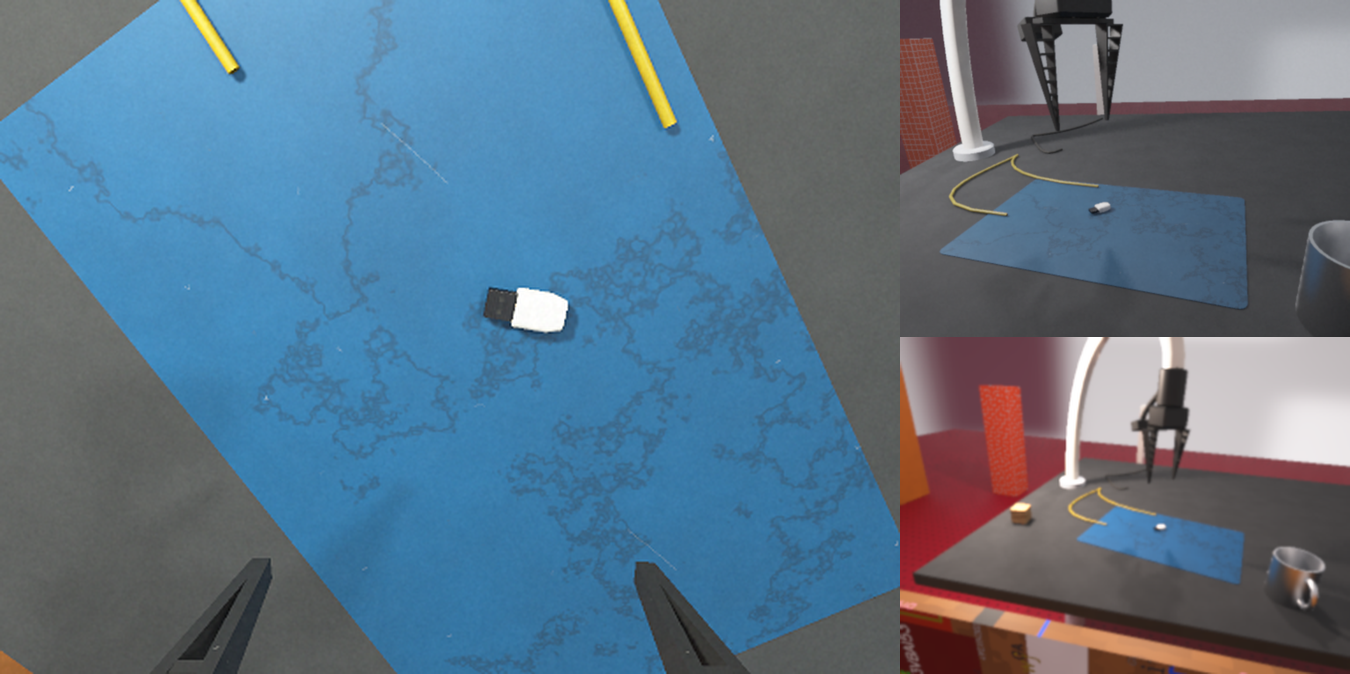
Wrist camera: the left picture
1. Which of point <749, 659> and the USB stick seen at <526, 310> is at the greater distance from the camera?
Point <749, 659>
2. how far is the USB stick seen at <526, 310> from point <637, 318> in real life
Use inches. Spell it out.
Two inches
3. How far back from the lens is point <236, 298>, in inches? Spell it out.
Ten inches
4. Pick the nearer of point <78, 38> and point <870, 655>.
Point <78, 38>
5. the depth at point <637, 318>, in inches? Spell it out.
Ten inches
